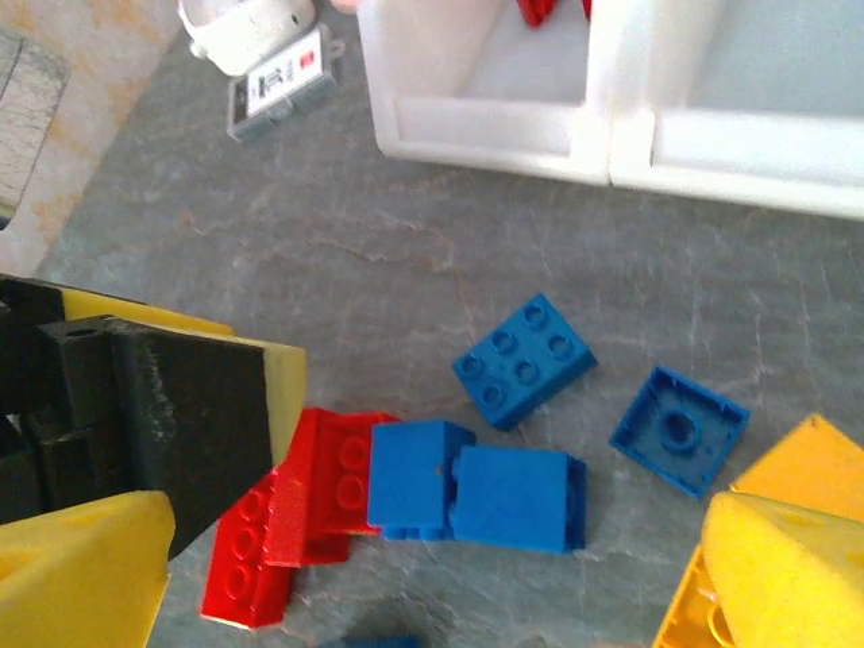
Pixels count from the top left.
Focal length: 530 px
### After turning this image a quarter turn clockwise, is the studded blue brick near <525, 359> above or below the orange brick near <812, 467>?
above

### After rotating the image a quarter turn to the right, would the orange brick near <812, 467> sit below or above the studded blue brick near <525, 359>?
below

